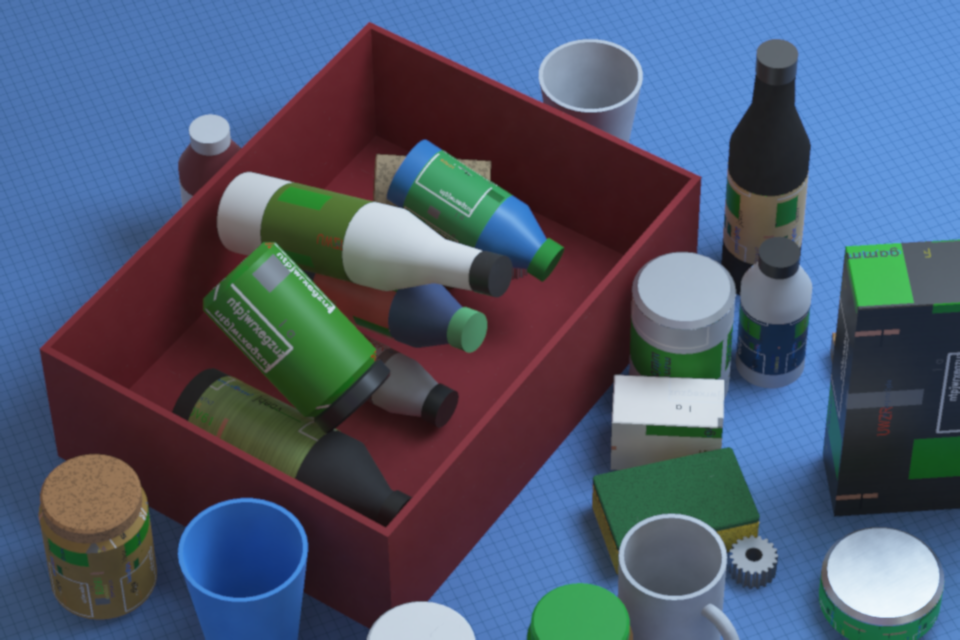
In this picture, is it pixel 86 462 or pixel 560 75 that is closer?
pixel 86 462

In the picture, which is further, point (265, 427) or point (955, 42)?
point (955, 42)

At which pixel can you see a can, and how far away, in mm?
(682, 319), 2288 mm

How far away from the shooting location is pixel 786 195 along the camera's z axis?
2.363 m

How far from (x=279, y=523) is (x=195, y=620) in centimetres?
11.6

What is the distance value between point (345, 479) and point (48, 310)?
0.332 meters

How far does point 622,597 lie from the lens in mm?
2158

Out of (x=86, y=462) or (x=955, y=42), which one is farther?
(x=955, y=42)

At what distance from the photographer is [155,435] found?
2246 mm

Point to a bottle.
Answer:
[774,316]

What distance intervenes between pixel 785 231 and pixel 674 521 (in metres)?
0.316

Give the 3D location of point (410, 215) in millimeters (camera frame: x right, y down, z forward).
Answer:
(-50, -74, 2295)

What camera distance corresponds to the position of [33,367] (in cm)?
241.0

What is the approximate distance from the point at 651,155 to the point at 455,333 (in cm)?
21.2

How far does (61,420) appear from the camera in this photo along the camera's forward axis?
231.4 cm

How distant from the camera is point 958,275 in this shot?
2.158m

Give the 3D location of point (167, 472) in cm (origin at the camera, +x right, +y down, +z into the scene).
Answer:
(-22.0, 10.8, 227.1)

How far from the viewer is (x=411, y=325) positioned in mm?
2313

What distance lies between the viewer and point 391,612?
2113mm
